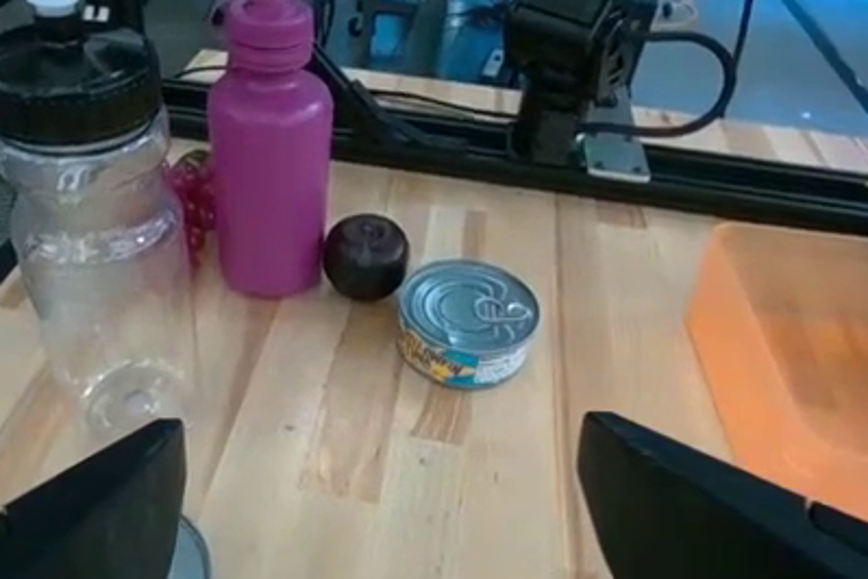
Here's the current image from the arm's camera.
Operator: From the wrist camera's view, on which side of the gripper, right or left, could another object sit without sharing the black lid's side?
(A) right
(B) left
Robot: A
Operator: If the black lid were shoved to the right across the picture, would it head toward the edge or the middle?
(A) the edge
(B) the middle
Robot: B
Operator: Does the pink bottle at pixel 270,101 fail to be farther from the camera than the black lid?
(A) no
(B) yes
Robot: A
